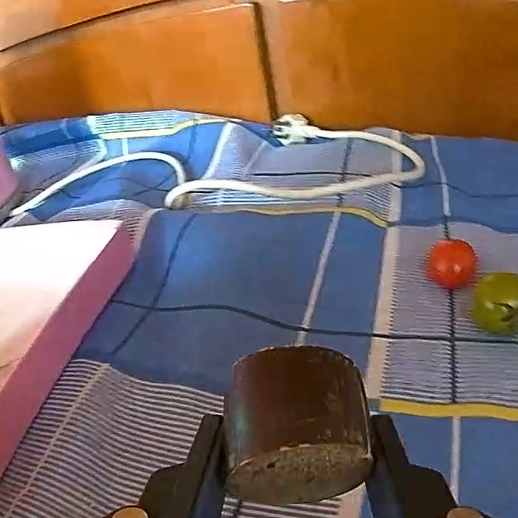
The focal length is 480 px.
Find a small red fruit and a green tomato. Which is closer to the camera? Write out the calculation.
Small red fruit: pixel (451, 259), depth ≈ 25.8 cm
Green tomato: pixel (502, 305), depth ≈ 21.7 cm
Depths: 21.7 < 25.8
Answer: green tomato
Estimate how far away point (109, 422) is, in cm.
20.8
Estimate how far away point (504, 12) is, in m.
0.354
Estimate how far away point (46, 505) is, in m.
0.170
